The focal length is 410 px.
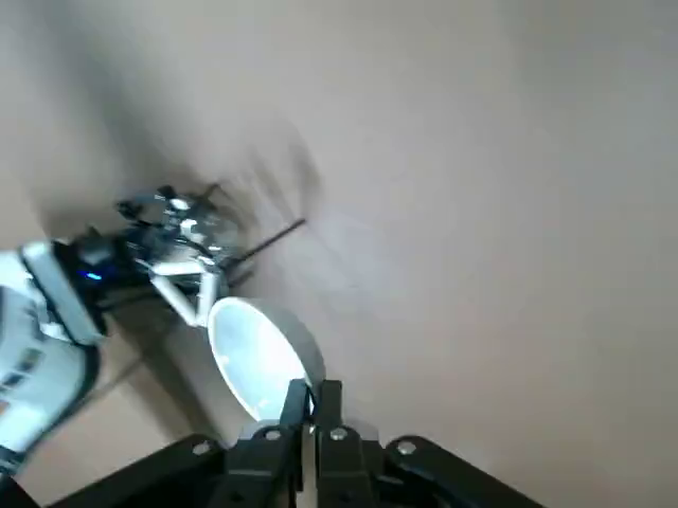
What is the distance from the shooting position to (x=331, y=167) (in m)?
0.416

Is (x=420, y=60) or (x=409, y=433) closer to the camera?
(x=420, y=60)

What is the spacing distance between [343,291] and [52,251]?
0.296 metres

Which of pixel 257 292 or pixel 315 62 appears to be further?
pixel 257 292

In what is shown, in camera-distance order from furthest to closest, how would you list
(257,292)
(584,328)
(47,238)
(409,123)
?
(47,238) → (257,292) → (584,328) → (409,123)

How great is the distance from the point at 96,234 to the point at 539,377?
1.637 ft

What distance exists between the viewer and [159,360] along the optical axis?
653mm

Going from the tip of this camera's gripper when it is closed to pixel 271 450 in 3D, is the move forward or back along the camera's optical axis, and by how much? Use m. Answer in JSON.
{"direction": "back", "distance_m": 0.054}

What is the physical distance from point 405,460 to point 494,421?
1.518ft

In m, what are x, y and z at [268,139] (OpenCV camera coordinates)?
(-0.074, -0.121, 0.423)

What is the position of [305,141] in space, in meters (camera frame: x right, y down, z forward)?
(-0.035, -0.115, 0.412)

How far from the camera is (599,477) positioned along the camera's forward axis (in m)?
0.488

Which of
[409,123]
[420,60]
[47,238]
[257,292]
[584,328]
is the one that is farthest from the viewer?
[47,238]

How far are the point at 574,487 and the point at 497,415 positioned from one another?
140mm

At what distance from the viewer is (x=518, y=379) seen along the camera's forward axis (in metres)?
0.460

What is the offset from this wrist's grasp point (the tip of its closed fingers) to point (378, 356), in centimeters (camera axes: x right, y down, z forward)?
(5.6, 7.0, 35.4)

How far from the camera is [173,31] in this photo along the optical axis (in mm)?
402

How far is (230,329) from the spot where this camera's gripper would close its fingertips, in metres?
0.053

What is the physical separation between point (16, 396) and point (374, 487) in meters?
0.432

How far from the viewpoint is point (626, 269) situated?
371 mm

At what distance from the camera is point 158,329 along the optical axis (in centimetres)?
61.7

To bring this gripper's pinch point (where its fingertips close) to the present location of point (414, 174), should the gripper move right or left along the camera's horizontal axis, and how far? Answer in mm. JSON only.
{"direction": "right", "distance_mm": 80}

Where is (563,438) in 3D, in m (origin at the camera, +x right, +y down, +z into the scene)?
(0.262, 0.216, 0.479)

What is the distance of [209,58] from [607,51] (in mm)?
347

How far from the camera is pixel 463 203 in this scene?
0.391 metres

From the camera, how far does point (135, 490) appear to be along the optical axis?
0.286 ft

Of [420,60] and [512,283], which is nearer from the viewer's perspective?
[420,60]
